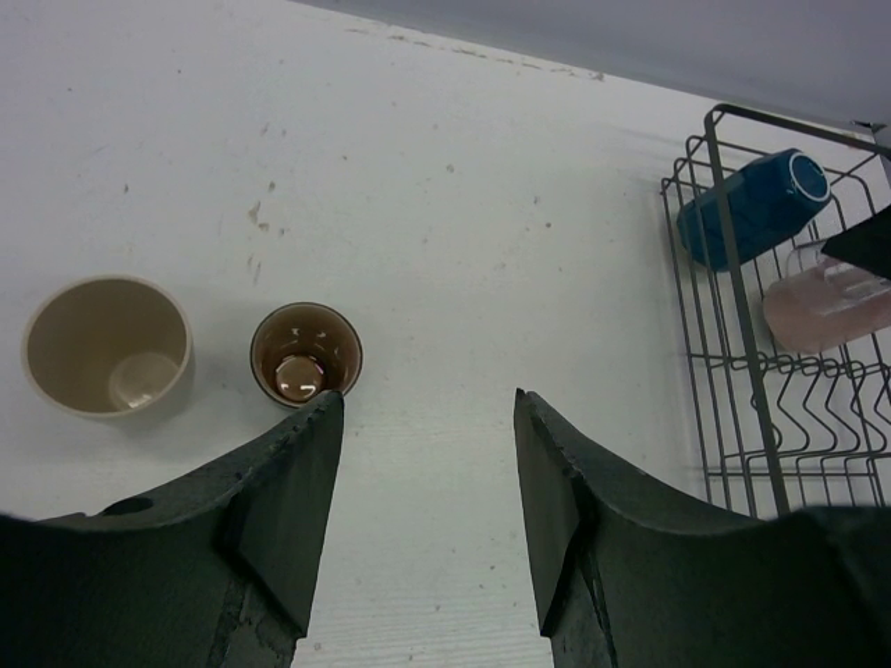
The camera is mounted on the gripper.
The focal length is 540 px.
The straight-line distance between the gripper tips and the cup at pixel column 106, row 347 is 11.3 inches.
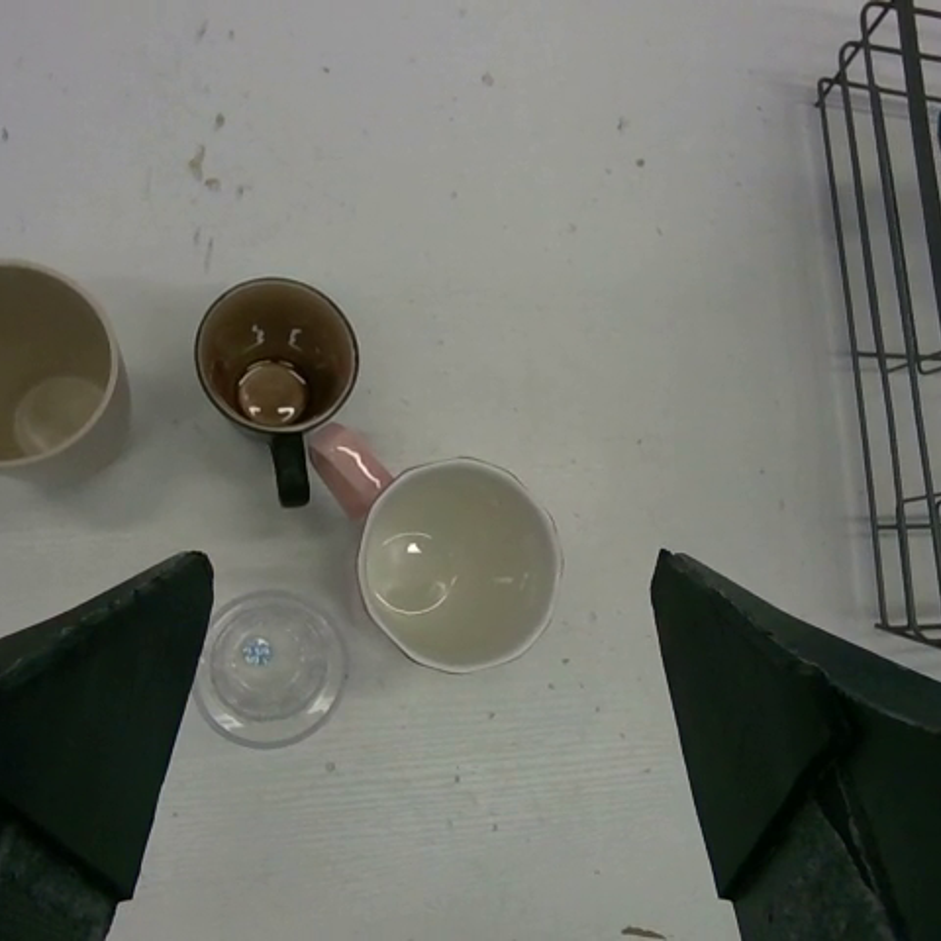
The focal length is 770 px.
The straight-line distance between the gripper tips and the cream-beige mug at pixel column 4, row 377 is 11.2 inches.
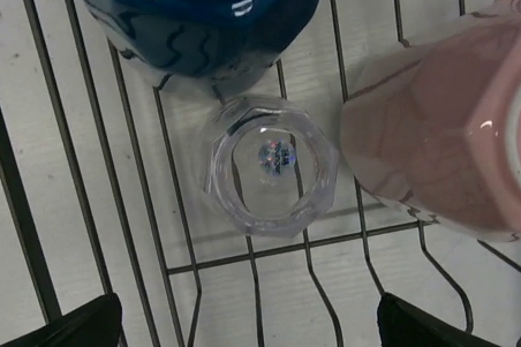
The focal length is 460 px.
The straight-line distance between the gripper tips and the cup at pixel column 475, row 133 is 3.3 inches.
